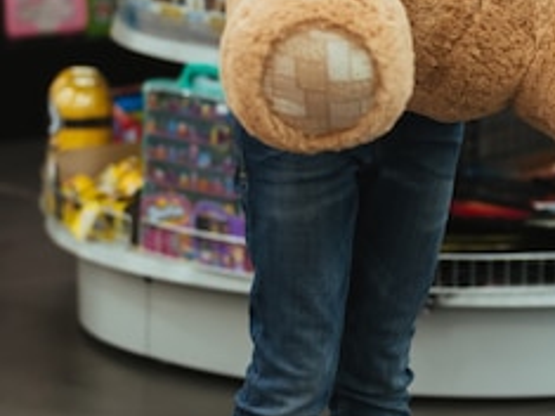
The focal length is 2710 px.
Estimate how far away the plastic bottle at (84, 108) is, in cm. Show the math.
Edge pixels: (80, 66), (80, 149)
Actual span ≈ 16.4 cm
Apparent span = 149 − 66 = 83 px
Depth = focal length × actual span ÷ apparent span = 2710 × 16.4 ÷ 83 = 535.5 cm
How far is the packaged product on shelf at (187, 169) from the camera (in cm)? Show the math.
Edge pixels: (196, 65), (220, 268)
Actual span ≈ 36.6 cm
Apparent span = √((220 − 196)² + (268 − 65)²) = 204 px
Depth = focal length × actual span ÷ apparent span = 2710 × 36.6 ÷ 204 = 486.2 cm
